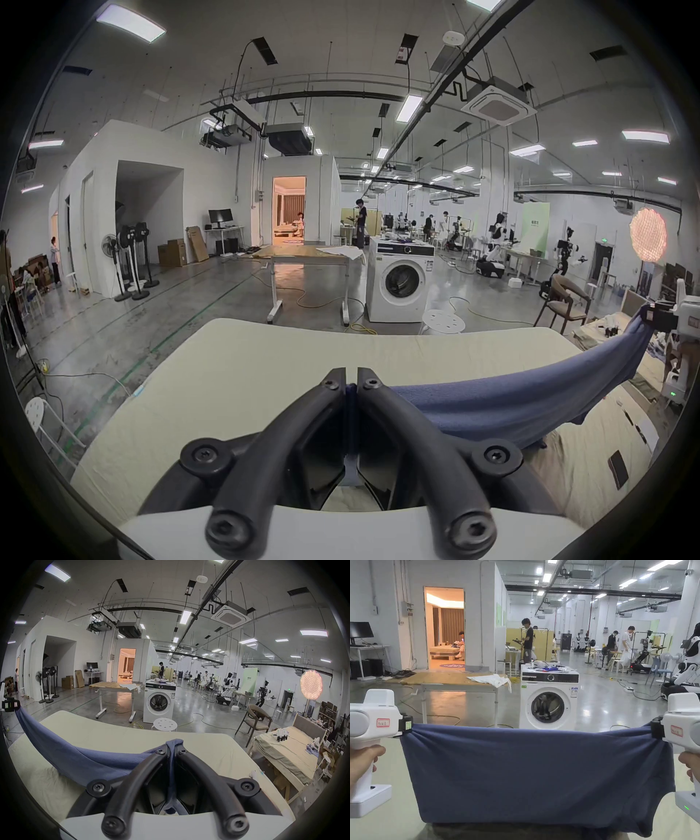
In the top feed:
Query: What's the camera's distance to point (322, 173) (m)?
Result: around 6.10 m
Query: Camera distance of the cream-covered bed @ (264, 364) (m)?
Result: around 0.64 m
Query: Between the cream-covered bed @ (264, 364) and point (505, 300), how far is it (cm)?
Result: around 371 cm
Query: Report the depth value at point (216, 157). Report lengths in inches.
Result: around 175 in
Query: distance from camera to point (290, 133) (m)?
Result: around 4.42 m
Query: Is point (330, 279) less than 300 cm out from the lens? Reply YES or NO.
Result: NO
